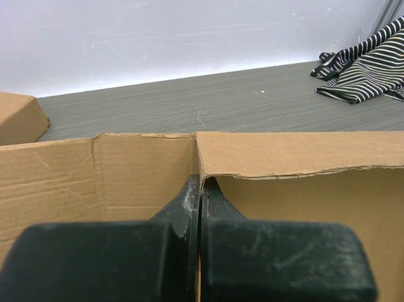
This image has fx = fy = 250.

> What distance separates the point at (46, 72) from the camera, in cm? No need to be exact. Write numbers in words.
forty-eight centimetres
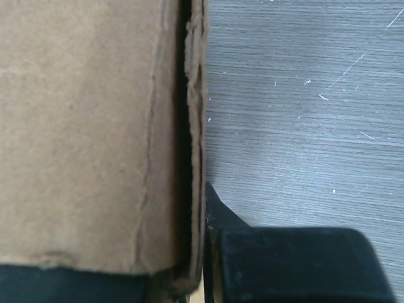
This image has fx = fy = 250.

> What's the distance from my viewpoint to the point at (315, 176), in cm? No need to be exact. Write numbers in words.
twenty-one centimetres
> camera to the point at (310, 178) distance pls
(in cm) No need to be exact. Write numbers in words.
twenty-one centimetres
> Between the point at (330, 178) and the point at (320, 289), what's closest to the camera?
the point at (320, 289)
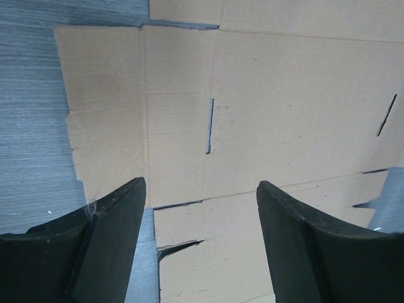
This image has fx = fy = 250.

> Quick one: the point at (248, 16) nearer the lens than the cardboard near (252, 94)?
yes
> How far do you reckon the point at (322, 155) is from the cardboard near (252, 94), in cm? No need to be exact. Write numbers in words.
fifteen centimetres
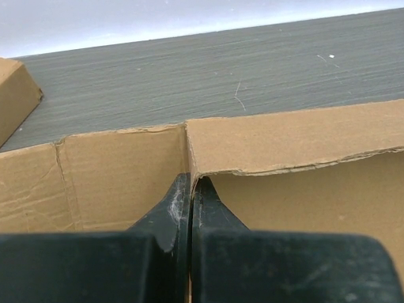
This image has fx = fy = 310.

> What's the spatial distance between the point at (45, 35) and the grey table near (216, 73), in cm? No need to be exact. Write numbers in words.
twenty-seven centimetres
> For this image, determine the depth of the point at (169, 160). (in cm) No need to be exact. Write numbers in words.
sixteen centimetres
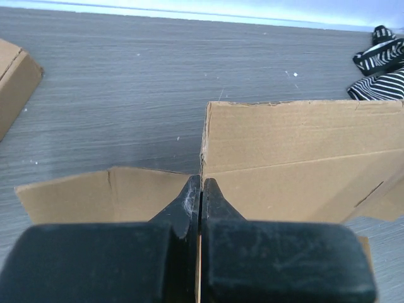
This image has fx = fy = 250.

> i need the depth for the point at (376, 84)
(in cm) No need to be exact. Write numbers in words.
forty-nine centimetres
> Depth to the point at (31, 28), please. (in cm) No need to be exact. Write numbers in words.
thirty-four centimetres
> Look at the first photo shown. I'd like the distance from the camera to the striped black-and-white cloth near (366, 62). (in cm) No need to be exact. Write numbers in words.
fifty-five centimetres
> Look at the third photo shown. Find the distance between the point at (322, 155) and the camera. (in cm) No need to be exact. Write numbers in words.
thirty-three centimetres
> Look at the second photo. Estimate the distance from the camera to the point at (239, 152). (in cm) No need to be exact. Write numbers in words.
twenty-two centimetres
